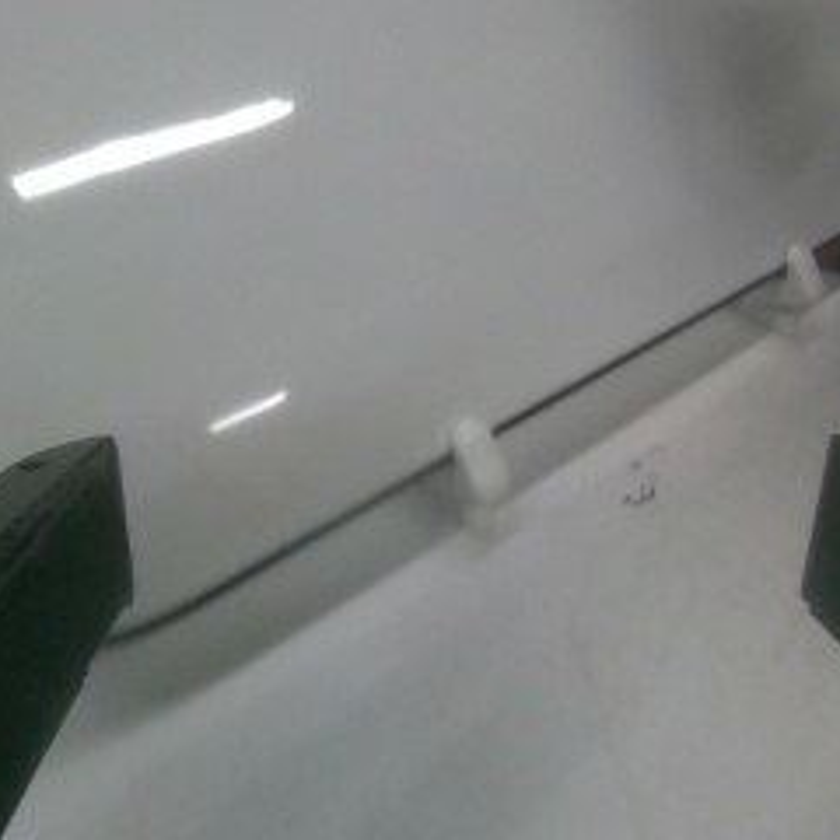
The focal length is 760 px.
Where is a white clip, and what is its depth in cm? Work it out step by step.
Position in the image: (484, 474)
Edges: (468, 422), (493, 506)
Size in pixels = √((493 - 468)² + (506 - 422)²) = 88 px
Physical size ≈ 2.4 cm
Distance from the camera = focal length × physical size / size in pixels = 760 × 2.4 / 88 = 20.7 cm
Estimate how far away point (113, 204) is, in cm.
16.8
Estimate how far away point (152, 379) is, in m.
0.170
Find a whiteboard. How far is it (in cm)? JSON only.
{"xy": [257, 236], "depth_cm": 18.3}
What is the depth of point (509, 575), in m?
0.215
